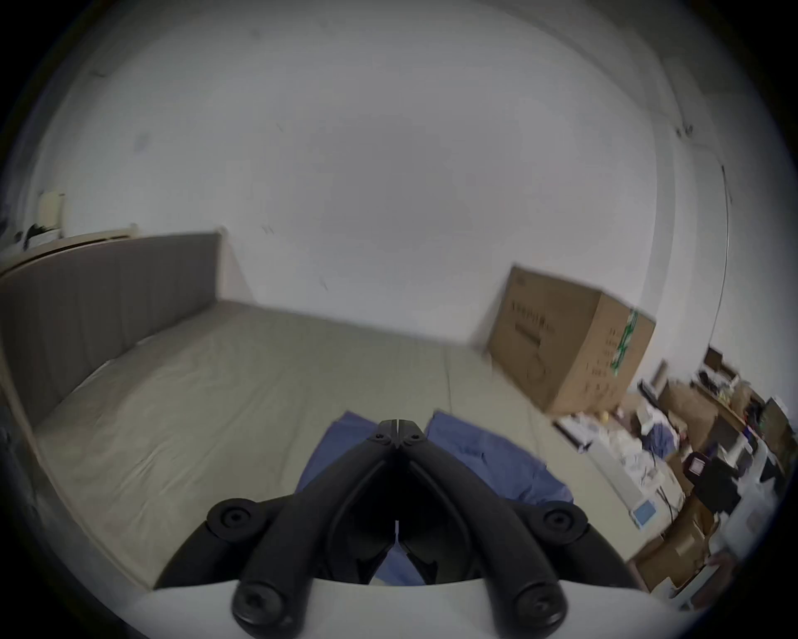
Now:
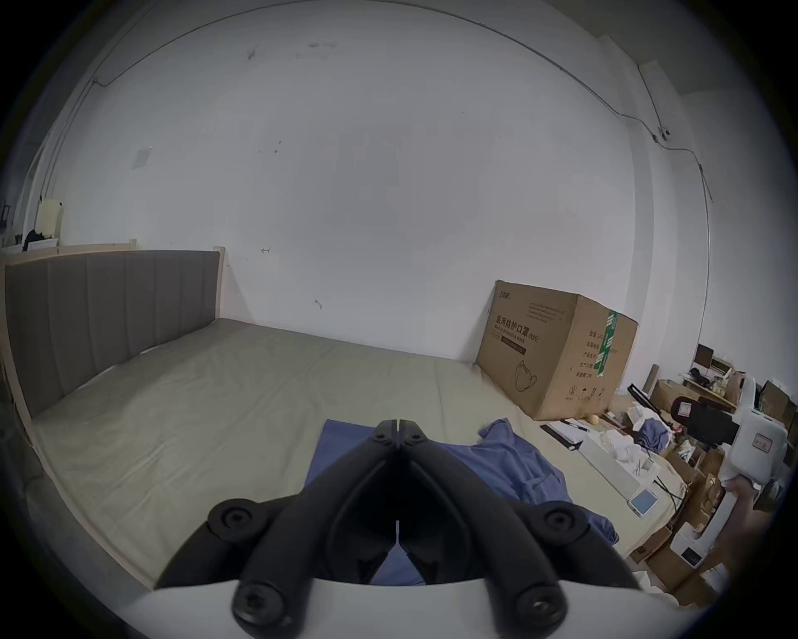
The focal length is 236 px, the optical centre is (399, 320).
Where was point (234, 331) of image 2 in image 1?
[233, 315]
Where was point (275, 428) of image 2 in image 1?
[273, 427]
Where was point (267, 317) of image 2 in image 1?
[269, 298]
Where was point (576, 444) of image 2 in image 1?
[585, 446]
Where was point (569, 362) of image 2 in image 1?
[586, 359]
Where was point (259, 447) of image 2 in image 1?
[256, 449]
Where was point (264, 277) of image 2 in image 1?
[266, 256]
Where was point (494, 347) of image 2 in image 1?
[507, 335]
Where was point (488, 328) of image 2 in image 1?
[501, 314]
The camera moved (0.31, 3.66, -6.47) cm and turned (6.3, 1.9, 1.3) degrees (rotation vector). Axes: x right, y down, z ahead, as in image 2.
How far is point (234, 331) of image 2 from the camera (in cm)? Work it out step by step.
Match in image 1: (233, 315)
Lens distortion: too large to triangulate
Depth by eye ≈ 94.2 cm
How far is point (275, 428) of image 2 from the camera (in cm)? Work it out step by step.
Match in image 1: (273, 427)
Lens distortion: too large to triangulate
Depth by eye ≈ 46.4 cm
